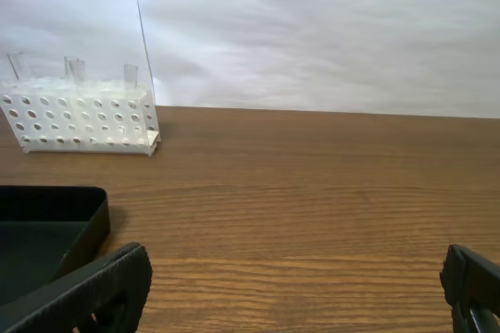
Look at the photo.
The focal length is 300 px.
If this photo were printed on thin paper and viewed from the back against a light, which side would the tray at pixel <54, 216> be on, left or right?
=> Right.
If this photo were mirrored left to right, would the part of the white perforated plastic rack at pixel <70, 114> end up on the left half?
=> No.
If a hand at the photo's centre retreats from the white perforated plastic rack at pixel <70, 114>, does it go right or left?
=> Right.
